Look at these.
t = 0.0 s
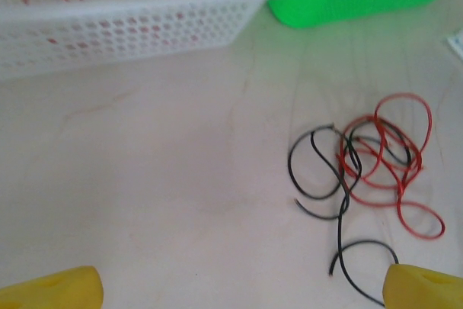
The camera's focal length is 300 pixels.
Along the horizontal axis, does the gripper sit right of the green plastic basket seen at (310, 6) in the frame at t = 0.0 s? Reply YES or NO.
NO

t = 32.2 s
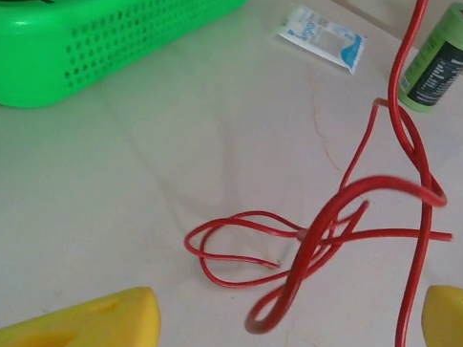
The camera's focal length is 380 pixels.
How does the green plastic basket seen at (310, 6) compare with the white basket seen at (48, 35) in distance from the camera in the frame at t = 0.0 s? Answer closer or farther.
Farther

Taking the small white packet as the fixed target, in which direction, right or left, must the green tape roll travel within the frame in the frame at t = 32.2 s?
Left

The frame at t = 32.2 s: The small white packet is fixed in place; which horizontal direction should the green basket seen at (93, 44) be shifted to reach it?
Right

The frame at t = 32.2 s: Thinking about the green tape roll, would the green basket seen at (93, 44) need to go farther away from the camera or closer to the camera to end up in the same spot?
Farther

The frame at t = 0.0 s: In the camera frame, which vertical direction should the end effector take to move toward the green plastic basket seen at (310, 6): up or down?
Up

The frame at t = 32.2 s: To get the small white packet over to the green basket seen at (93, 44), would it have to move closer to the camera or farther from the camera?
Closer

